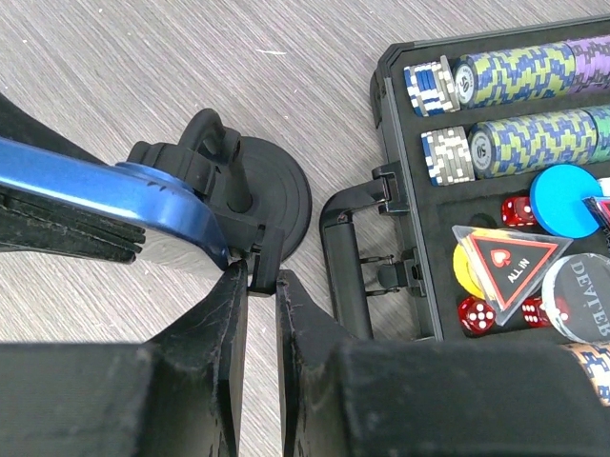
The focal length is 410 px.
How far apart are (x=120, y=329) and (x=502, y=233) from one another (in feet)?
0.952

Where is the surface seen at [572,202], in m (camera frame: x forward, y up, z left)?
(0.286, 0.017, -0.176)

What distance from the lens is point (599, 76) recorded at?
11.79 inches

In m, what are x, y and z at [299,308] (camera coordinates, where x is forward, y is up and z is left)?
(0.101, -0.020, 0.002)

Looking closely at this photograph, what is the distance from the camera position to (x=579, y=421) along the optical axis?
0.033m

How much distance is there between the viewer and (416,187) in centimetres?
29.0

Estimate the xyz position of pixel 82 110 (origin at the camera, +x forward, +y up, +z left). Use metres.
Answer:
(0.340, 0.102, 0.193)

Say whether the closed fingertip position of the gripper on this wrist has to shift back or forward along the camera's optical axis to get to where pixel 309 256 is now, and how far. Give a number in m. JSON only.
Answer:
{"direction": "forward", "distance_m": 0.183}

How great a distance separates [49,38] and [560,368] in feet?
1.445

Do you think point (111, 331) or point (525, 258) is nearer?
point (525, 258)

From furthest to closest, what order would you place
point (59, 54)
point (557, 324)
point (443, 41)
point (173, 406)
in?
point (59, 54) > point (443, 41) > point (557, 324) > point (173, 406)

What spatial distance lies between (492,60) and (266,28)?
0.186 meters

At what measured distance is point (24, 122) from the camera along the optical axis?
0.265 ft

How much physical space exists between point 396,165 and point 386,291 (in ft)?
0.300

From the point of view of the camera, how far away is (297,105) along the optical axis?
35.1 centimetres

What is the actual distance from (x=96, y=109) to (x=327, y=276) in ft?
0.796

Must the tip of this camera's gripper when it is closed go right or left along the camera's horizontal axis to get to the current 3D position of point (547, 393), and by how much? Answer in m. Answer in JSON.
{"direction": "right", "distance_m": 0.035}

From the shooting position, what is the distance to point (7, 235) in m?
0.082

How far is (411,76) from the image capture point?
294 mm

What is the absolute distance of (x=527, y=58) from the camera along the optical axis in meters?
0.292

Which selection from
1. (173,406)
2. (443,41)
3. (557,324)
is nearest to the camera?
(173,406)

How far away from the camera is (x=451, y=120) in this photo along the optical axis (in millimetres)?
301

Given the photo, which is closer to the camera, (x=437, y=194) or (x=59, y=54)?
(x=437, y=194)

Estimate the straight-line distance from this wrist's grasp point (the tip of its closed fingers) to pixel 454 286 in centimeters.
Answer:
18.8

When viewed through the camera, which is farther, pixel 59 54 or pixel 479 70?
pixel 59 54

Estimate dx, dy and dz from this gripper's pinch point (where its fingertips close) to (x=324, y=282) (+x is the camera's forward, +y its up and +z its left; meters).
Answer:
(0.180, -0.025, -0.031)
